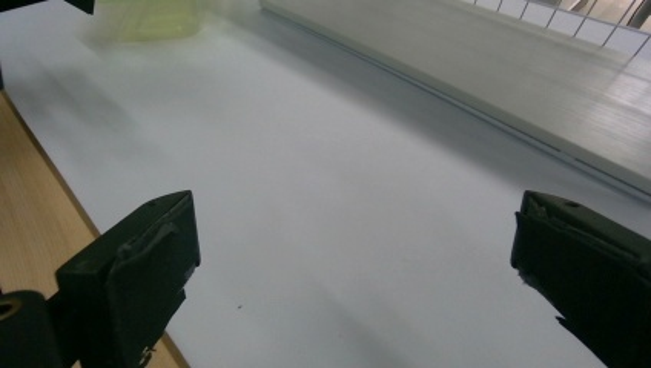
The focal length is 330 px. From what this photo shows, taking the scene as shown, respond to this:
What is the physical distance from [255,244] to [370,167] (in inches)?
3.60

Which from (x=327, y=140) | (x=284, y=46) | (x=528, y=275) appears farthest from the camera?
(x=284, y=46)

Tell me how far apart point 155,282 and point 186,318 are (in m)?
0.11

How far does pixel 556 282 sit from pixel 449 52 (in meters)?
0.26

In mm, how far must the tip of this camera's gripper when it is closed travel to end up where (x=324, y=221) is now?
89

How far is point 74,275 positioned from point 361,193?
170 mm

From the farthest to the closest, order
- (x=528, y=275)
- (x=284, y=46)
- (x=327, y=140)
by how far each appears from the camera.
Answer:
(x=284, y=46) → (x=327, y=140) → (x=528, y=275)

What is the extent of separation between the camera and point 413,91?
280 millimetres

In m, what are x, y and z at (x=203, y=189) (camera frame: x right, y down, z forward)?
(-0.078, 0.004, 0.215)

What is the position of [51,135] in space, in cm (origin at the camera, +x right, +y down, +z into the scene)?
(-20.2, -3.5, 24.4)

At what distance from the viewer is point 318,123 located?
0.837 feet

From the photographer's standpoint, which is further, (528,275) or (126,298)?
(528,275)

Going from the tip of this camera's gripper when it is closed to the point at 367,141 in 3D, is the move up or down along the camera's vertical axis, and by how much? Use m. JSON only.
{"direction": "up", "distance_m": 0.037}

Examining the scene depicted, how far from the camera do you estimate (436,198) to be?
0.21 metres

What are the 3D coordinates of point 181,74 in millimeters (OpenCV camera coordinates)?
(-127, -97, 296)

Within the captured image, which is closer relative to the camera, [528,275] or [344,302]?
[528,275]

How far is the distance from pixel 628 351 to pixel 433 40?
297 mm

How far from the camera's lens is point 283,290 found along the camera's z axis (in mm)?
173

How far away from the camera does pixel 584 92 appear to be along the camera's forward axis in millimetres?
255

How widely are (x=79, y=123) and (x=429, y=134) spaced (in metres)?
0.27

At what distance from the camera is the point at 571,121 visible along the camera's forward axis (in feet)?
0.76

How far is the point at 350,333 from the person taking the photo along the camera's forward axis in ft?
0.52

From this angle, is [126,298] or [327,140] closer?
[126,298]

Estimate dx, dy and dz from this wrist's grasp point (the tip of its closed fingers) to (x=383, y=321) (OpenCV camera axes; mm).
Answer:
(20, 61, 51)

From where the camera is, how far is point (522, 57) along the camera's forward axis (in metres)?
0.29

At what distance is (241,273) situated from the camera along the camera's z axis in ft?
0.59

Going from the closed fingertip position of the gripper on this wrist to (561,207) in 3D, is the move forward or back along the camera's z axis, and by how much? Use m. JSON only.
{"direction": "back", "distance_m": 0.036}
